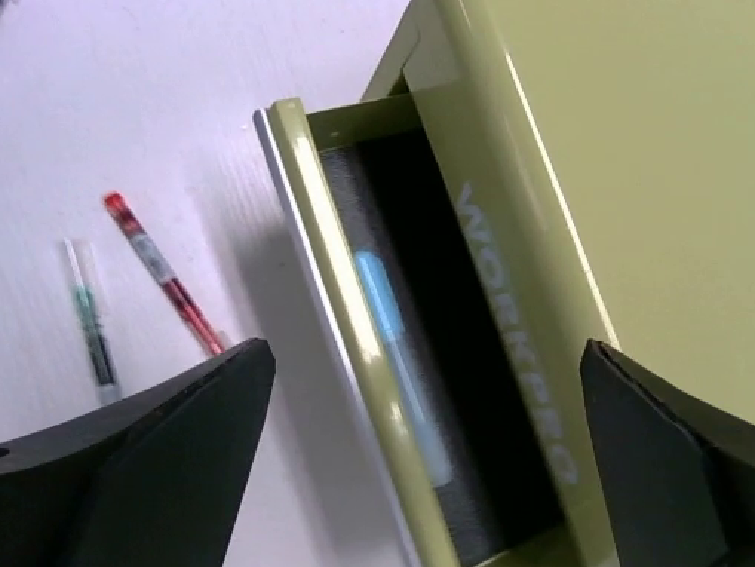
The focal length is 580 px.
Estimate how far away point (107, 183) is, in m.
0.333
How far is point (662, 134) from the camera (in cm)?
21.6
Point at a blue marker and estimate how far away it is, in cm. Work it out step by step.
Pixel: (377, 275)
Edge pixels: (365, 251), (443, 484)
Apparent size = √((443 - 365)² + (484 - 251)²) = 246 px
True size ≈ 11.7 cm
Depth = focal length × true size / apparent size = 580 × 11.7 / 246 = 27.6 cm
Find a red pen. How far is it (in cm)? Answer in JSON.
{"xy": [132, 229], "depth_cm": 32.9}
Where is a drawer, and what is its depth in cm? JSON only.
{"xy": [413, 337], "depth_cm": 29.8}
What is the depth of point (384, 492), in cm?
23.7
